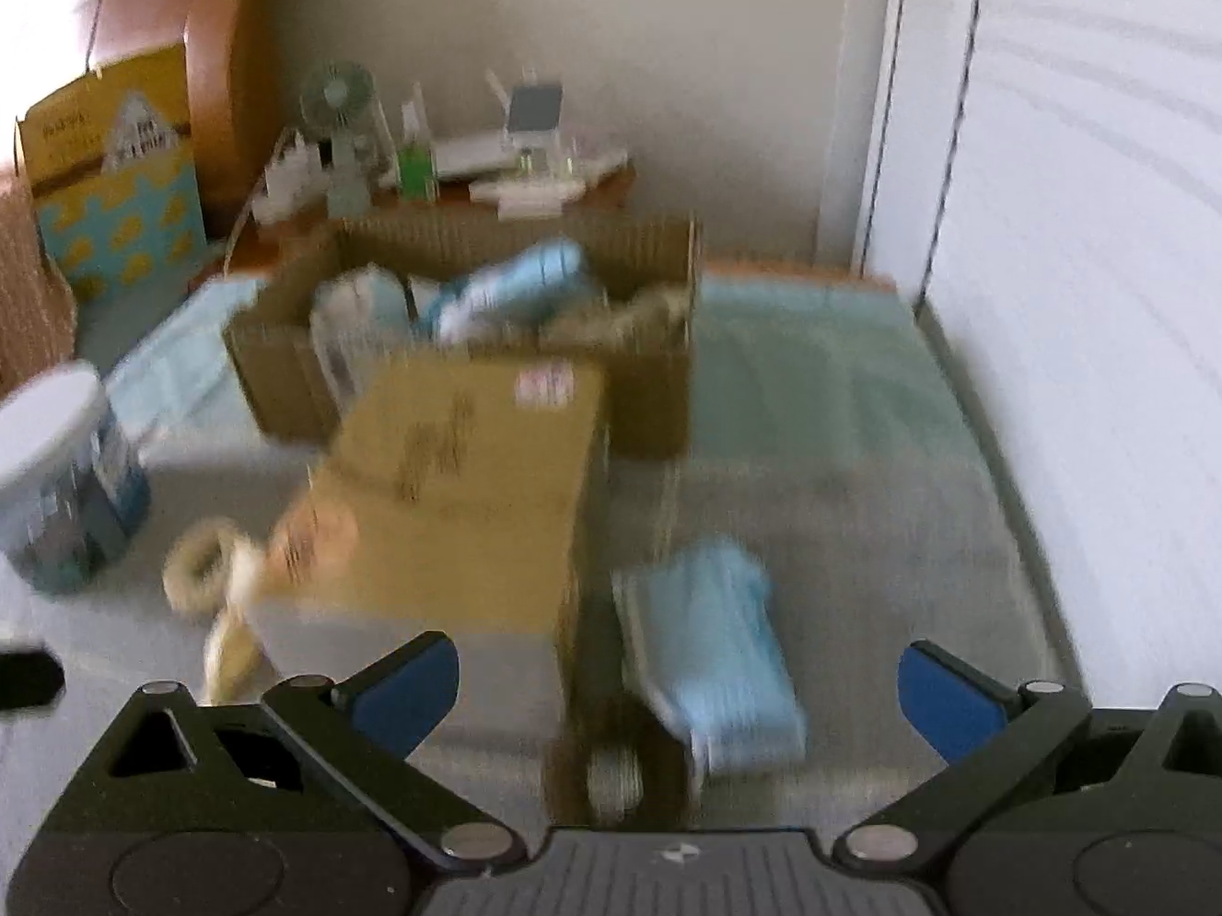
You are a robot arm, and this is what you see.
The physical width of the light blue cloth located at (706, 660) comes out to five centimetres.
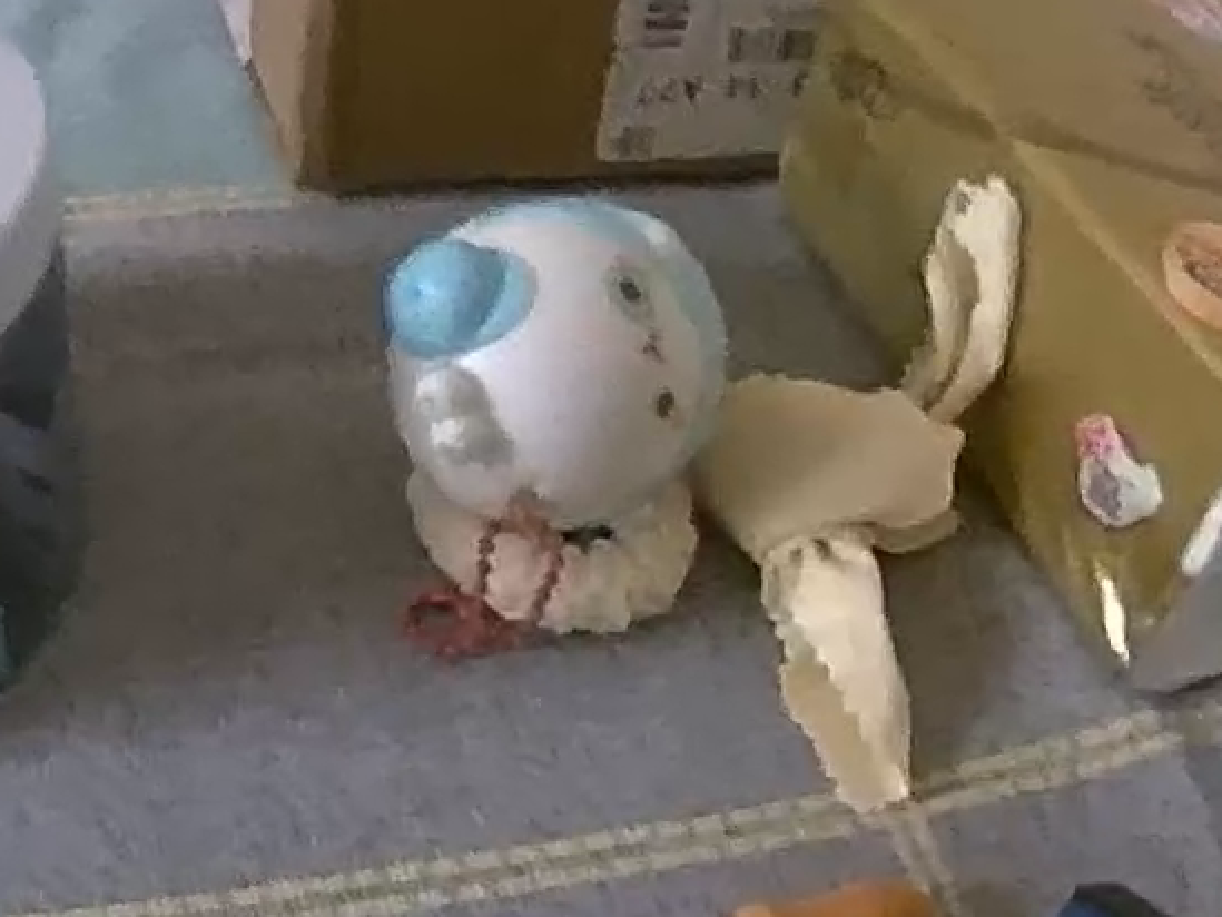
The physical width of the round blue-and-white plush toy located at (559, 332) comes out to four centimetres.
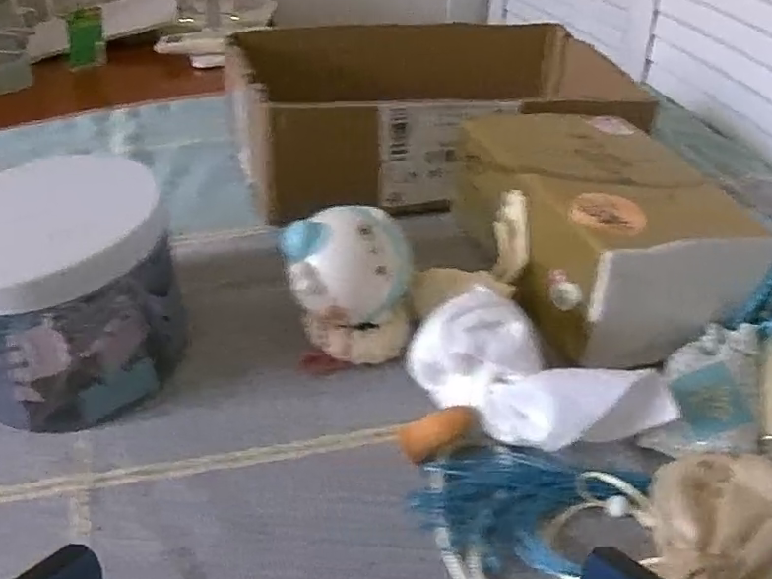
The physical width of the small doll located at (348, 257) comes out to five centimetres.
